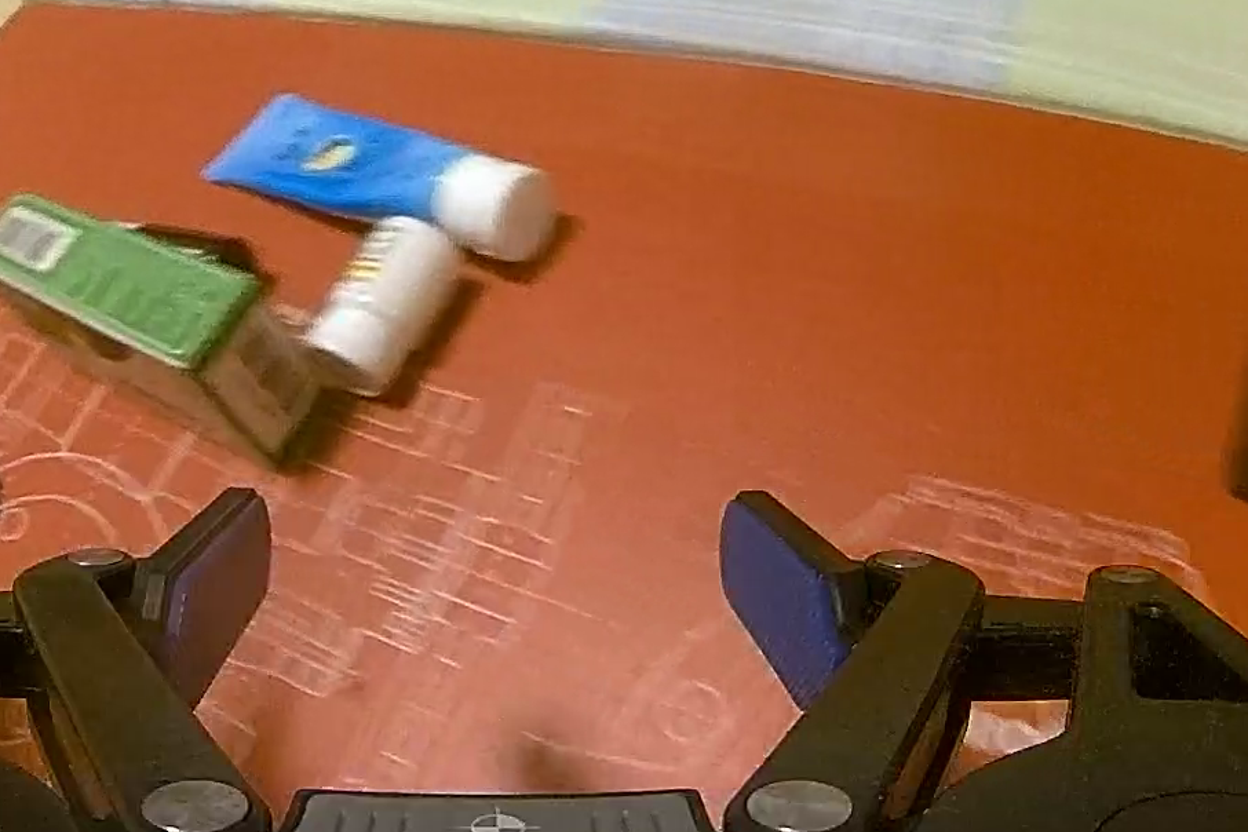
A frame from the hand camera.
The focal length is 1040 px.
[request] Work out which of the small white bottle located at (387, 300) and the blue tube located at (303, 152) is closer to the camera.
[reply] The small white bottle
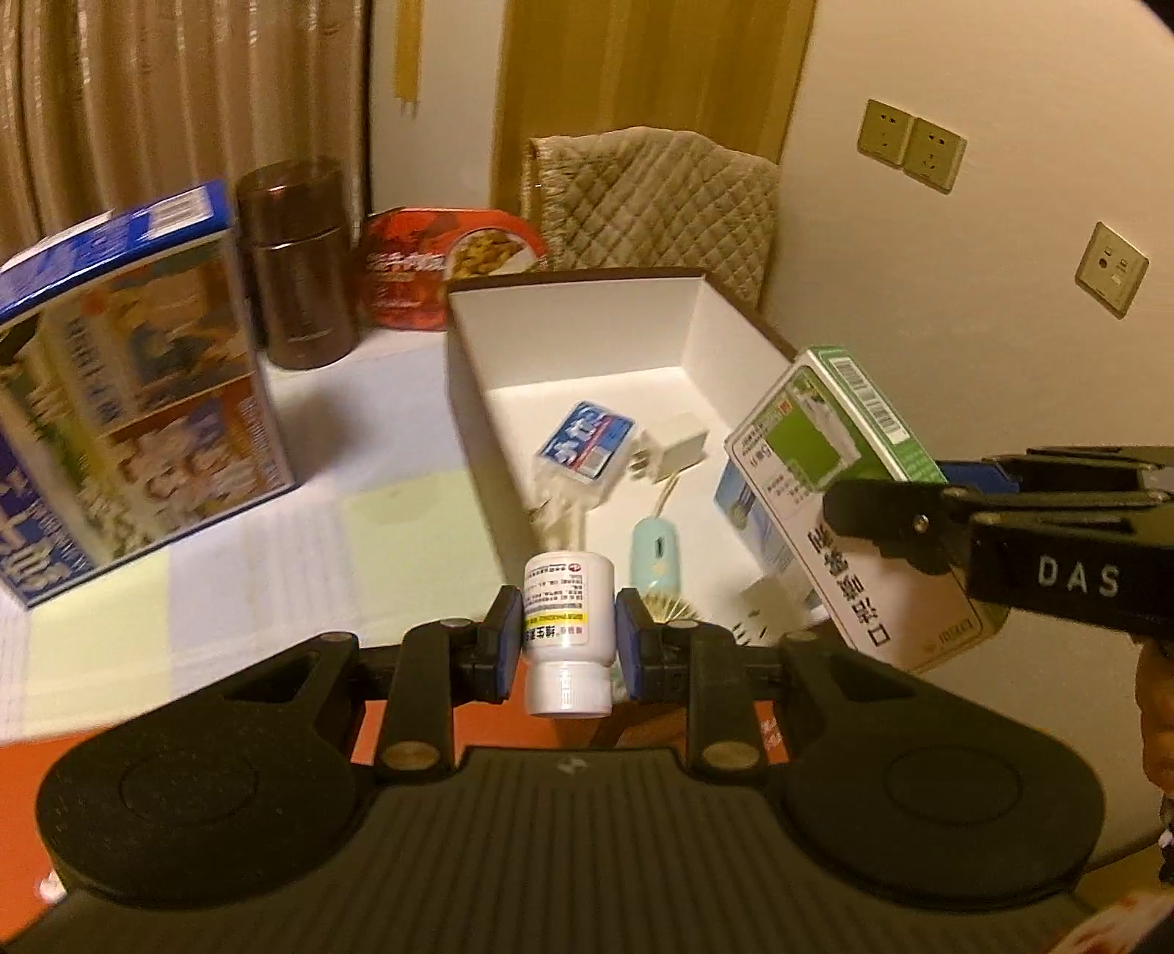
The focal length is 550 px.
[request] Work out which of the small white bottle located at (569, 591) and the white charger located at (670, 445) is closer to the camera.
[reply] The small white bottle
